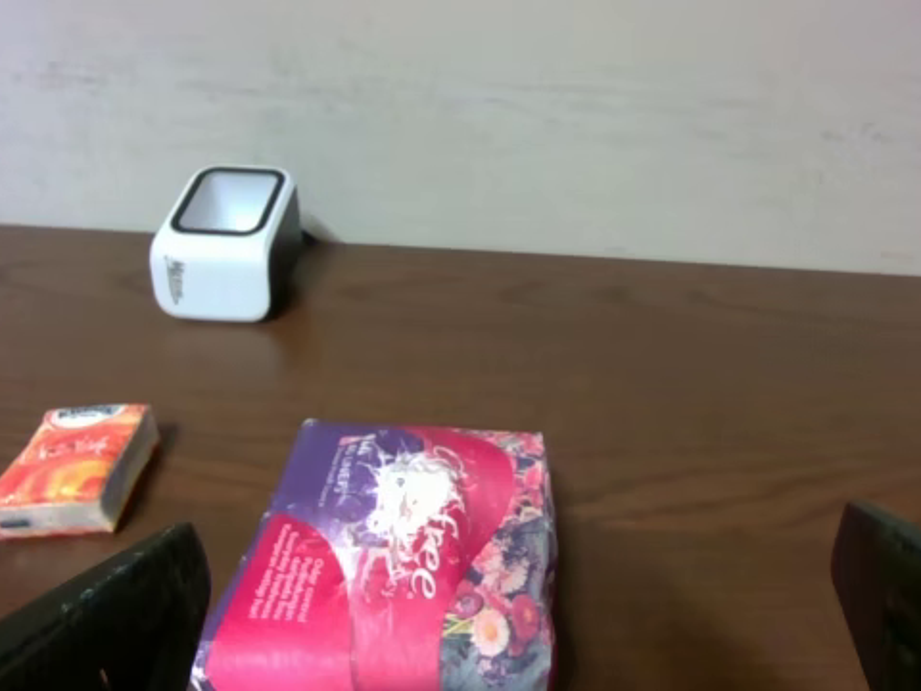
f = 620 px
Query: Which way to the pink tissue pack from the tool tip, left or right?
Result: left
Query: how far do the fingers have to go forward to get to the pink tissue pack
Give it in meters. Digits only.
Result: 0.086
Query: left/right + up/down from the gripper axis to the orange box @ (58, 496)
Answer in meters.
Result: left by 0.203; down by 0.107
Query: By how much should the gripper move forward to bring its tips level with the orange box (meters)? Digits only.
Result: 0.151
